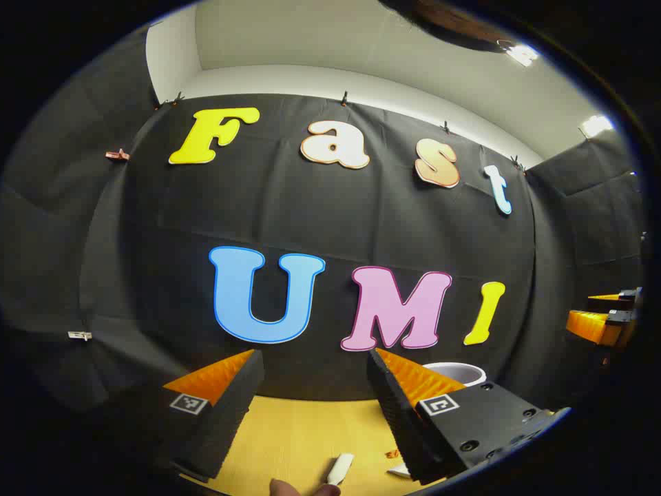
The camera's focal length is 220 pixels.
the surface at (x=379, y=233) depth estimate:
0.62 meters
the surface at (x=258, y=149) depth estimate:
0.61 meters
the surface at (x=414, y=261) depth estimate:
0.63 meters
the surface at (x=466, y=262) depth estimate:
0.65 meters
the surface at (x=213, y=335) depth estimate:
0.53 meters
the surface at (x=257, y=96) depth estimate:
0.65 meters
